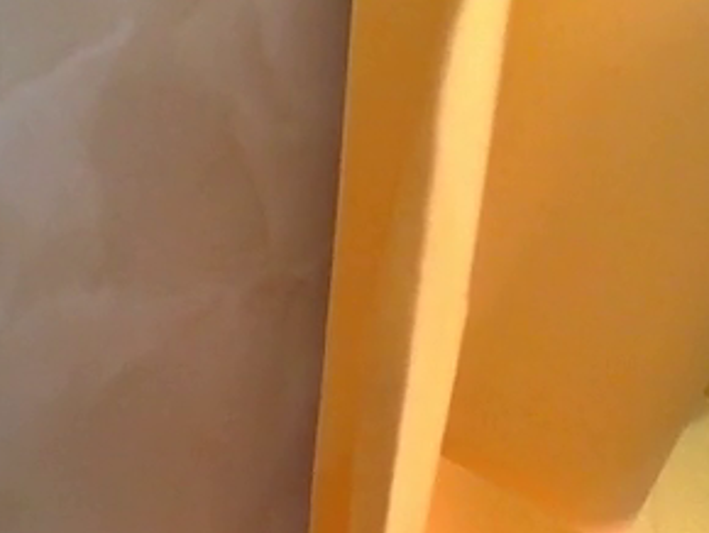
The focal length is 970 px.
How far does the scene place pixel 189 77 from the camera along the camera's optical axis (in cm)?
10.5

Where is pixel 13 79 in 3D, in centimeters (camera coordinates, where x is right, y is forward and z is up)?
(-3.1, 9.0, 1.7)

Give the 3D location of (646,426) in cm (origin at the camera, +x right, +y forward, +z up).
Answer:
(3.7, 11.9, -2.0)

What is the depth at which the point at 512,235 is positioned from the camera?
0.113 metres

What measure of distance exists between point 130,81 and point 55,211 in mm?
16

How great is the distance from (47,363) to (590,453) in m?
0.066

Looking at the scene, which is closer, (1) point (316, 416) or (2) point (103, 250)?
(2) point (103, 250)

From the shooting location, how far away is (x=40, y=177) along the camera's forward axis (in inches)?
3.61

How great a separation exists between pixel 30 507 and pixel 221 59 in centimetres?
5.2

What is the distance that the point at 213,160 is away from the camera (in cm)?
10.8

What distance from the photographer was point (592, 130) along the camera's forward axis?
0.110 m

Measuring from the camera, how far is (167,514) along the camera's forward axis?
0.102 m

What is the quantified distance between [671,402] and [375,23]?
5.8 cm

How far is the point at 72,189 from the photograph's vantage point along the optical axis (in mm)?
94

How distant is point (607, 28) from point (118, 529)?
75mm

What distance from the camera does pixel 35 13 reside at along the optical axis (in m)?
0.092

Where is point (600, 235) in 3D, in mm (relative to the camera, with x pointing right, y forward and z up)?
(28, 113, 3)

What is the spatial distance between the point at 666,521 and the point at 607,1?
0.067 metres

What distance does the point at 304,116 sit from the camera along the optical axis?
0.388ft
